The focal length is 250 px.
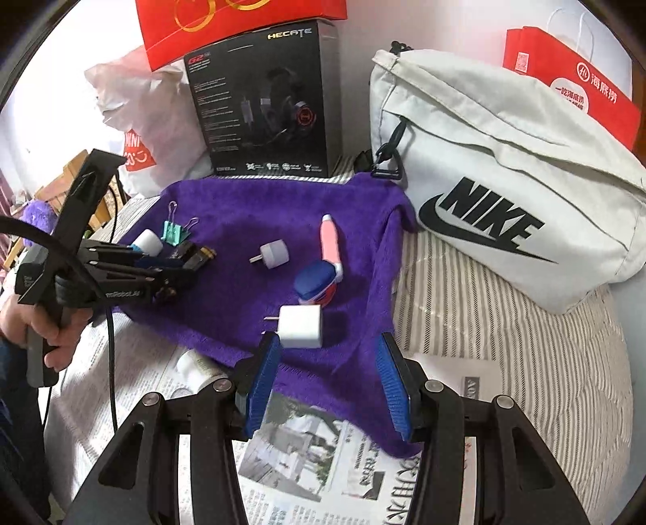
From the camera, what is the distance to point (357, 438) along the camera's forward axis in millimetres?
141

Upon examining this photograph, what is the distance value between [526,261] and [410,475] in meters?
0.20

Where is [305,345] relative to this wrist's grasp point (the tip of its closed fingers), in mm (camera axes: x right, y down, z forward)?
(-18, 13, 42)

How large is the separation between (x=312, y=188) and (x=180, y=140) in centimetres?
25.5

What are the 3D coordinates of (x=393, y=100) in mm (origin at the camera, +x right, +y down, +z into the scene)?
(63, -167, 189)

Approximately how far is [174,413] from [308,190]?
25.6 cm

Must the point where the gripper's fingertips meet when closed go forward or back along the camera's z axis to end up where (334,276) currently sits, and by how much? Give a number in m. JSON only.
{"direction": "forward", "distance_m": 0.058}

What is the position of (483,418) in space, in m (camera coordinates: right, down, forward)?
(0.053, 0.049, 0.062)

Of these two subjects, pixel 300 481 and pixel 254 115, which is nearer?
pixel 300 481

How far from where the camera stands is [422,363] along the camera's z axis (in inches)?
6.63

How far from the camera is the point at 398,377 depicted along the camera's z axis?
0.08 metres

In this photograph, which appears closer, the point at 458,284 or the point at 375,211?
the point at 458,284

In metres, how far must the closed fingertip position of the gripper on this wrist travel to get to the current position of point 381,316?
0.05

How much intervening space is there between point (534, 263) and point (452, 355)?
113 mm

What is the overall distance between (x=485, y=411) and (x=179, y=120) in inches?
18.37

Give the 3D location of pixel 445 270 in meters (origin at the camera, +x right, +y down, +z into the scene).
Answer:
(0.116, -0.004, 0.228)

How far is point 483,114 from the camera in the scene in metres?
0.16

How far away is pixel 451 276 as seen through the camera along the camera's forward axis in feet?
0.73

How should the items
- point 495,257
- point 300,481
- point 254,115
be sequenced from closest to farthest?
point 300,481 → point 495,257 → point 254,115

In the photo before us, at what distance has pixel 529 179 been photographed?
0.14 m

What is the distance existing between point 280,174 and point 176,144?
0.616ft

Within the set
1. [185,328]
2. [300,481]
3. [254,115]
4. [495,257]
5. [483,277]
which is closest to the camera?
[300,481]

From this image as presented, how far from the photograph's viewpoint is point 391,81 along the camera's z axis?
17.8 centimetres

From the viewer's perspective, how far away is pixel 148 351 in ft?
0.61

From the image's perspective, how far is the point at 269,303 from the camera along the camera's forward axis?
0.21m

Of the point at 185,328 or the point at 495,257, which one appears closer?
the point at 185,328

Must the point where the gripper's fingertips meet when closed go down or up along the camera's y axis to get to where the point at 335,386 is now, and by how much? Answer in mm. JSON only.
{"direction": "down", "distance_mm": 28}
